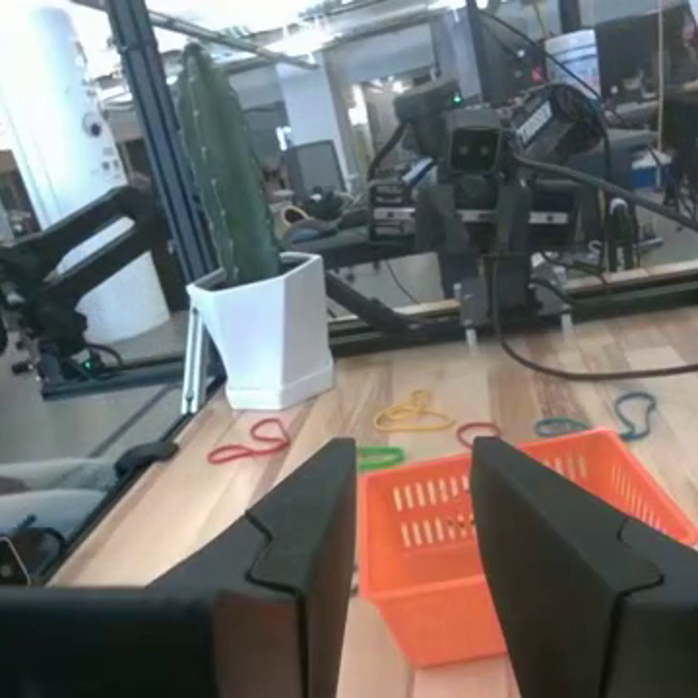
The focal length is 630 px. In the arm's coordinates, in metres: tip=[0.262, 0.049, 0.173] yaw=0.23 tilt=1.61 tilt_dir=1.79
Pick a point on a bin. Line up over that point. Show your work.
Bin: pixel (615, 483)
Where the gripper would land: below the image
Gap right in the image ~ 0.111 m
Gap up in the image ~ 0.217 m
Image right, in the arm's axes = (cos(yaw), sin(yaw)) = (cos(0.23), sin(0.23)) = (0.974, 0.228)
Image up, in the arm's axes = (-sin(yaw), cos(yaw)) = (-0.228, 0.974)
Move = gap right * image right + gap up * image up = 0.111 * (0.974, 0.228) + 0.217 * (-0.228, 0.974) = (0.059, 0.237) m
New position = tip + move = (0.262, 0.049) + (0.059, 0.237) = (0.321, 0.286) m
Distance to move = sqrt(0.059**2 + 0.237**2) = 0.244 m
Lined up before moving (within 0.02 m)? 0.244 >= 0.02, so no
